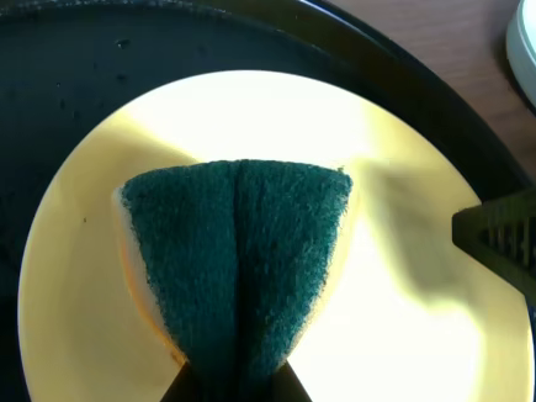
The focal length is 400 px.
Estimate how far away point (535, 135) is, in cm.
27.7
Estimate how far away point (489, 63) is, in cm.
30.2
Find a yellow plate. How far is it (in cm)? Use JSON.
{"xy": [410, 359], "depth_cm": 16.7}
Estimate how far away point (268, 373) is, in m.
0.073
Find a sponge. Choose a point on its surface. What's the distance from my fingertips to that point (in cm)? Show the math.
Where the fingertips would meet: pixel (230, 364), depth: about 9.5 cm
Sponge: pixel (227, 226), depth: about 7.8 cm
Ahead = object depth - fingertip depth = 7.8 - 9.5 = -1.7 cm
Right of the fingertips: about 0.0 cm
Down from the fingertips: about -3.3 cm
Distance = sqrt(ahead^2 + right^2 + down^2) = sqrt((-1.7)^2 + 0.0^2 + (-3.3)^2) = 3.7 cm
